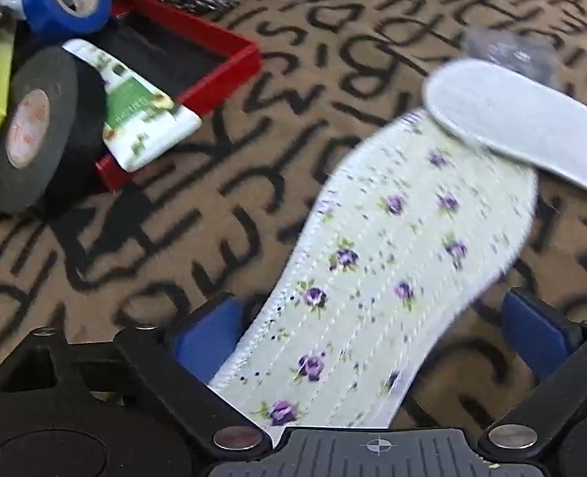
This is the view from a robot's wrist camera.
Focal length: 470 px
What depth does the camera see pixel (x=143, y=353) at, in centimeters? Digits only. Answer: 9.4
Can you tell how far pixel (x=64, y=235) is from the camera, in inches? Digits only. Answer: 7.5
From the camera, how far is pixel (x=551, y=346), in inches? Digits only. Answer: 3.9
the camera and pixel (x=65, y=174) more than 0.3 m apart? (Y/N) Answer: N
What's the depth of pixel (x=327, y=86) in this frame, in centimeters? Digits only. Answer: 22.2
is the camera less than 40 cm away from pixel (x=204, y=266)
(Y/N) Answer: Y
